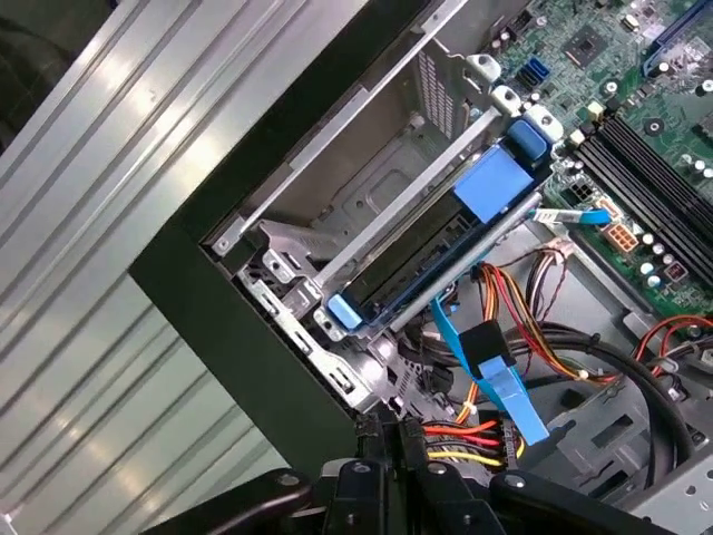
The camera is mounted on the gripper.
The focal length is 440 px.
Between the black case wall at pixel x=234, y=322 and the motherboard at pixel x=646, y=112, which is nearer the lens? the black case wall
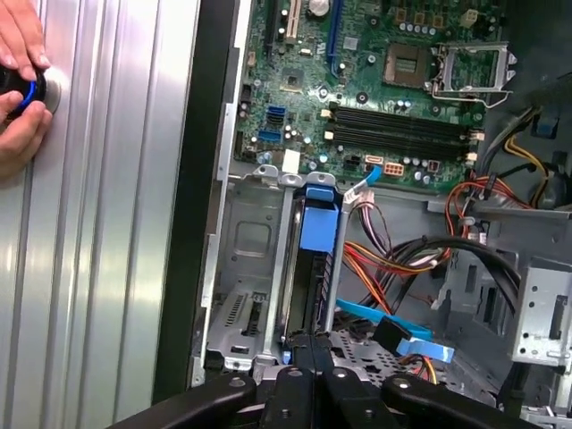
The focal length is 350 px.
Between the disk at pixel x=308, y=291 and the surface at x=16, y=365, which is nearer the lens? the disk at pixel x=308, y=291
